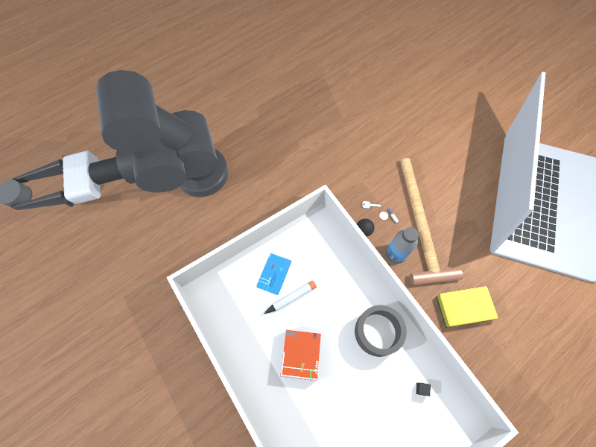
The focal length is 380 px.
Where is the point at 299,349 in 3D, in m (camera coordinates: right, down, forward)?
(0.002, 0.255, 0.772)

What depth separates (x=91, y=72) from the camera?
109.8 centimetres

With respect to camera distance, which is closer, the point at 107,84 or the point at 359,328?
the point at 107,84

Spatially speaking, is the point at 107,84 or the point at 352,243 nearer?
the point at 107,84

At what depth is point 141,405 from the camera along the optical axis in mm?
756

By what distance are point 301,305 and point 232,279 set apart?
16.6 centimetres

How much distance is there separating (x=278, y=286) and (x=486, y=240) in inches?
19.81

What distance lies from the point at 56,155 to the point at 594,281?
4.369 ft

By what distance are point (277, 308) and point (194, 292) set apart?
0.190 m

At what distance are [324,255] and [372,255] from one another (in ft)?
0.373

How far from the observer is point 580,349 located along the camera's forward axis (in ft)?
2.641

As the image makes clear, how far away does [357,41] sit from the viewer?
1.155 m

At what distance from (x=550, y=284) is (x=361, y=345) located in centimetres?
46.3

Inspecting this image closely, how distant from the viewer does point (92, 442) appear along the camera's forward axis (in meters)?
0.730

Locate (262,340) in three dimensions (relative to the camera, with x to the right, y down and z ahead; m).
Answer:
(-0.075, 0.248, 0.804)

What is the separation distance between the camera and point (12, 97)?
3.479 feet

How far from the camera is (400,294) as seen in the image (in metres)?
0.800

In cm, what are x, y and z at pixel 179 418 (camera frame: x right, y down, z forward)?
(-23.4, 38.3, 74.8)

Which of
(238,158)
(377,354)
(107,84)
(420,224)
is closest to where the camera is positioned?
(107,84)

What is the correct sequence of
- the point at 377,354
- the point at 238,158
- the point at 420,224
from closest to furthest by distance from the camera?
the point at 377,354
the point at 420,224
the point at 238,158

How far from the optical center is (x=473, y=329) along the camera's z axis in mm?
819

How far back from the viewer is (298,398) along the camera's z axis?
0.760 metres

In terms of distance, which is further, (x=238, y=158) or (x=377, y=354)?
(x=238, y=158)
